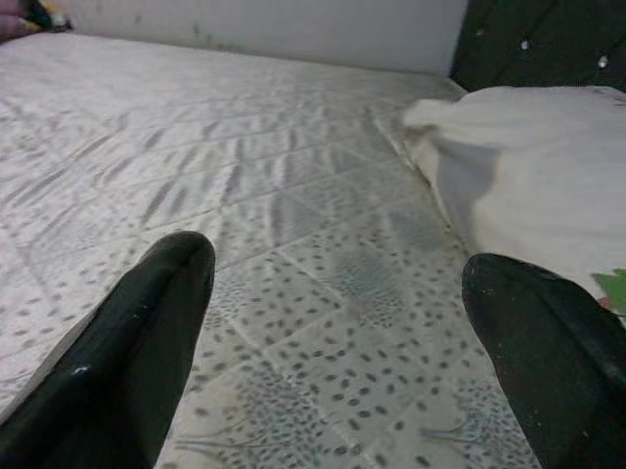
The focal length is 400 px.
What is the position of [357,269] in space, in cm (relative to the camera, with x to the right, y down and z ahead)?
(4.2, 3.7, 40.9)

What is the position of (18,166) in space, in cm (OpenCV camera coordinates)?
(-38.0, -8.5, 50.7)

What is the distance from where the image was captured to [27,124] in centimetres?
62.9

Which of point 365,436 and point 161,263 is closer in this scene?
point 161,263

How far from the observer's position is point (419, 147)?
23.89 inches

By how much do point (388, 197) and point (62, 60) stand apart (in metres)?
0.931

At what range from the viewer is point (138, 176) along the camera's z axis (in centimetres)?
52.0

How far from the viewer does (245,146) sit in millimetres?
646

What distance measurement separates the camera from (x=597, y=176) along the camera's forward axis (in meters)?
0.318

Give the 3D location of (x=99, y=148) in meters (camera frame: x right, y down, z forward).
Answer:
(-0.317, -0.125, 0.581)

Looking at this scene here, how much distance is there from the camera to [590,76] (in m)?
0.704

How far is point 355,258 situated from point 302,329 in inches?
4.74

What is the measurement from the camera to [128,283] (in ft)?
0.238

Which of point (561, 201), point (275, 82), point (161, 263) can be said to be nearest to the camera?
point (161, 263)

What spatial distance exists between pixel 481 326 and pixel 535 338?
0.022 meters

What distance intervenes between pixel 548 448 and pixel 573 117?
425 millimetres

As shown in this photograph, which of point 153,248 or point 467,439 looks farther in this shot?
point 467,439

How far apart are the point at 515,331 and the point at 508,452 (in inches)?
9.40

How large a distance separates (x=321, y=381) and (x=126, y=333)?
0.248 meters

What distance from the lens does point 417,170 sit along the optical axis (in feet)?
2.136

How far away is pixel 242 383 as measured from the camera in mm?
280

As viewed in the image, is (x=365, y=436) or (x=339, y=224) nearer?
(x=365, y=436)

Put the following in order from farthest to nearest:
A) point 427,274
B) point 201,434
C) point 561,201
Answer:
point 427,274 > point 561,201 > point 201,434
